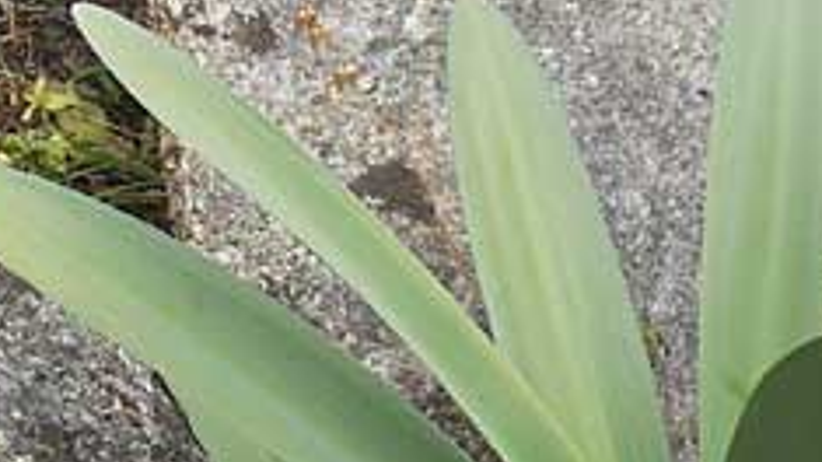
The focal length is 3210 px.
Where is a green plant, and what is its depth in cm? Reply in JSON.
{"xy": [85, 145], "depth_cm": 195.9}
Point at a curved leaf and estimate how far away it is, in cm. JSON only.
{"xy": [435, 351], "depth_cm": 145.5}
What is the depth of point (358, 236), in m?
1.465
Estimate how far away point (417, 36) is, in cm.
191.4
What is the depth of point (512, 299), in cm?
152.5
